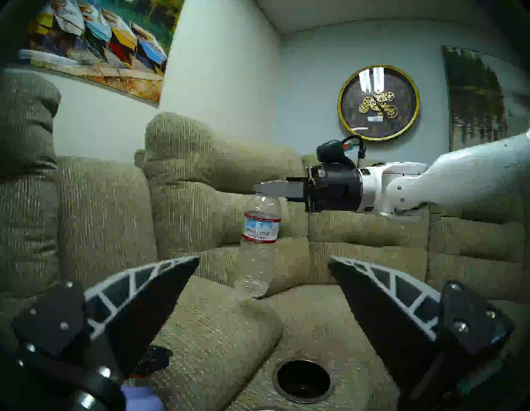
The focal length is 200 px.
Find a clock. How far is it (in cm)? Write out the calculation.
Pixel: (380, 97)
Endpoints: (337, 102), (419, 102)
Size in pixels = 419 − 337 = 82 px
Actual size ≈ 58.0 cm
Distance = focal length × actual size / size in pixels = 200 × 58.0 / 82 = 141.5 cm
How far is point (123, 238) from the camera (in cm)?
52.2
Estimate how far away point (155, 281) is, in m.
0.078
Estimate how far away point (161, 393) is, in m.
0.183
